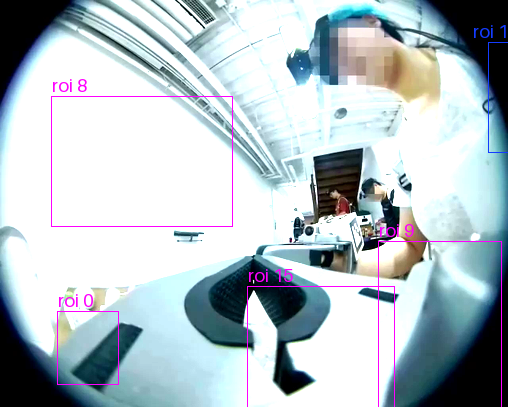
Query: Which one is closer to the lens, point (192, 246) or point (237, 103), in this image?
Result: Point (192, 246)
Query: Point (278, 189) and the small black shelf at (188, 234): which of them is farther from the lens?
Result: Point (278, 189)
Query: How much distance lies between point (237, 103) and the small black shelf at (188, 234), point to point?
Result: Approximately 2.07 m
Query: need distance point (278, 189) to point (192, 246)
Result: Approximately 3.72 m
